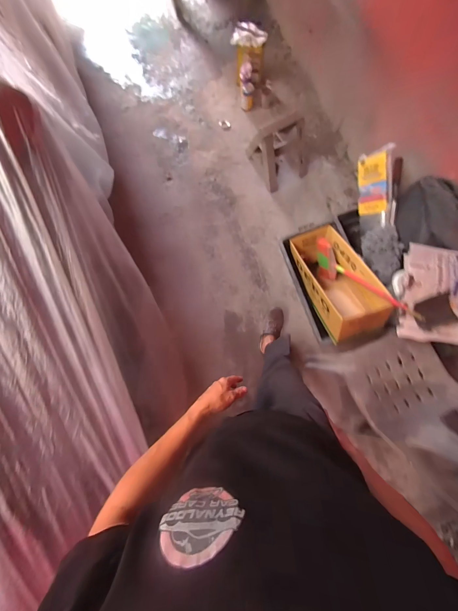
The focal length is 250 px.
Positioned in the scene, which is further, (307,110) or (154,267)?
(307,110)

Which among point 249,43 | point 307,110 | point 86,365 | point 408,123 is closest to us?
point 86,365

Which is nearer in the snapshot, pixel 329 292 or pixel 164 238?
pixel 329 292

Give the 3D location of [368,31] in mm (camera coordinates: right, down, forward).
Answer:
(620, -1217, 1122)

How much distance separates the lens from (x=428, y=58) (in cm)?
96.9

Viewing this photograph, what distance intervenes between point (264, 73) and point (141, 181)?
107.5cm

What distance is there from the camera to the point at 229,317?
4.729ft

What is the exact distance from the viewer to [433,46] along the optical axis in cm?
94.6

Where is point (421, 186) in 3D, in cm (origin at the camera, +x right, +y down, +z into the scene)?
(78.1, -48.2, 102.4)

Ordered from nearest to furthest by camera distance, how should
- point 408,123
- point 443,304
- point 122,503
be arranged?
point 122,503 < point 443,304 < point 408,123

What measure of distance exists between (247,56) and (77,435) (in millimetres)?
1928

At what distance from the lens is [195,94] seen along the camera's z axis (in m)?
1.64

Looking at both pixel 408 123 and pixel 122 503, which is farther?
pixel 408 123

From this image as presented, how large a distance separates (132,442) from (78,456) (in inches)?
4.42

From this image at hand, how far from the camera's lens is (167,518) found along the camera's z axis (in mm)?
251

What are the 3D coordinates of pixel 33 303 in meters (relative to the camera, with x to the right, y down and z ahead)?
(-0.370, -0.004, 0.478)

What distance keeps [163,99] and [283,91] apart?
0.79 meters

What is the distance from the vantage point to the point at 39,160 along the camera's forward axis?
0.47 meters

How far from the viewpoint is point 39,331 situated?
48.6 centimetres

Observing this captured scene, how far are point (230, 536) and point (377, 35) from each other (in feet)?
5.68

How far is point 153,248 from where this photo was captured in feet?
4.85

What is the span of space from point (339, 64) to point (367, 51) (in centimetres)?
22.2

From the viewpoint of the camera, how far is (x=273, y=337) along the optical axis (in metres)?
1.30
